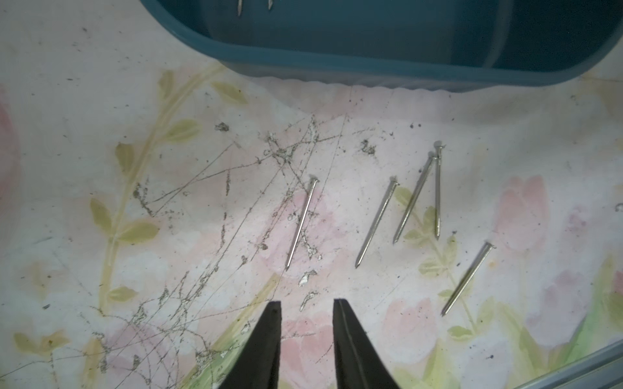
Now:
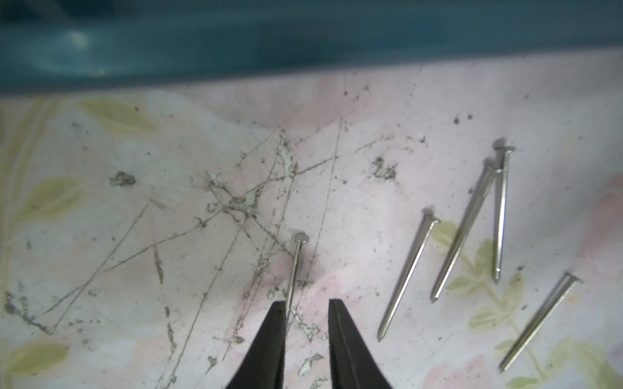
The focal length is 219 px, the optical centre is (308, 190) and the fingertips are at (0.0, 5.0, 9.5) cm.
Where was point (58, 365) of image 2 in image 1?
[149, 241]
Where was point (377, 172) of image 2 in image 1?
[364, 148]
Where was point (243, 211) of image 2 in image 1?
[283, 158]
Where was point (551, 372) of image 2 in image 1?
[481, 327]
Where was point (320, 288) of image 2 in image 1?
[321, 219]
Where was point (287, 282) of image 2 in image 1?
[301, 210]
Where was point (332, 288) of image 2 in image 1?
[329, 221]
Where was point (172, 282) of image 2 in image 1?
[233, 195]
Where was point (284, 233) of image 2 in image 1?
[304, 177]
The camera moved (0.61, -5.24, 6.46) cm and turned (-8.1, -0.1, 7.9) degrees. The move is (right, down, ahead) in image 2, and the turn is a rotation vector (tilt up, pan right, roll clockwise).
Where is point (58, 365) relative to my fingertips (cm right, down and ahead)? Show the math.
Same point in image 1: (149, 241)
Lens distortion: small
Without the rotation = (149, 241) rotated by (8.1, 0.1, -7.9) degrees = (160, 230)
Shift in y = 230 − 365 = -135 px
Pixels from centre = 230 − 190 = 40 px
Depth = (focal length × move down − pixels from centre × move ahead) / shift = (219 × (-5.24) − 40 × 6.46) / (-135) = (-1147.56 − 258.4) / (-135) = -1405.96 / (-135) = 10.4 cm
Right of the camera ≈ -11.9 cm
Down from the camera ≈ 7.9 cm
From the fingertips = (right, down, depth) − fingertips = (-11.9, 7.9, 10.4) − (0.0, 5.0, 9.5) = (-11.9, 2.9, 0.9) cm
Would closing now pinch that exact spot? no
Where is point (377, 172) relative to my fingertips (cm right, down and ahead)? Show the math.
Same point in image 1: (364, 148)
Lens distortion: small
Without the rotation = (364, 148) rotated by (8.1, 0.1, -7.9) degrees = (358, 107)
Shift in y = 107 − 172 = -65 px
Pixels from centre = 107 − 190 = -83 px
Depth = (focal length × move down − pixels from centre × move ahead) / shift = (219 × (-5.24) − (-83) × 6.46) / (-65) = (-1147.56 − (-536.18)) / (-65) = -611.38 / (-65) = 9.4 cm
Right of the camera = (x − centre x) × depth / focal length = (377 − 308) × 9.4 / 219 = 3.0 cm
Down from the camera = (y − centre y) × depth / focal length = (172 − 190) × 9.4 / 219 = -0.8 cm
From the fingertips = (right, down, depth) − fingertips = (3.0, -0.8, 9.4) − (0.0, 5.0, 9.5) = (3.0, -5.8, -0.1) cm
Would closing now pinch that exact spot? no
